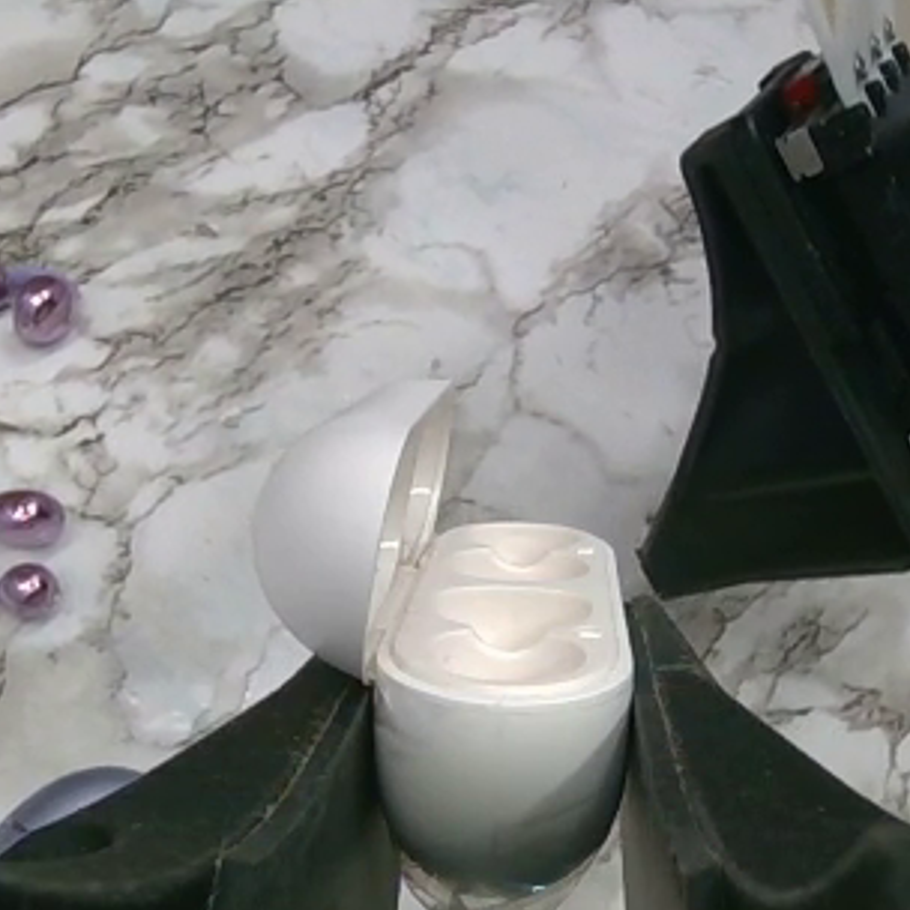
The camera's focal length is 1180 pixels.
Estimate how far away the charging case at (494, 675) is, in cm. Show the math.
Actual size ~ 4.7 cm
Edge pixels: (352, 410), (590, 853)
Size in the image = sqrt((590 - 352)**2 + (853 - 410)**2) = 503 px
Depth = focal length * actual size / size in the image = 1180 * 4.7 / 503 = 11.0 cm
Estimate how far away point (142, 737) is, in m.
0.270
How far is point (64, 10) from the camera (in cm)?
38.4
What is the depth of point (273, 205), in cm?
37.1
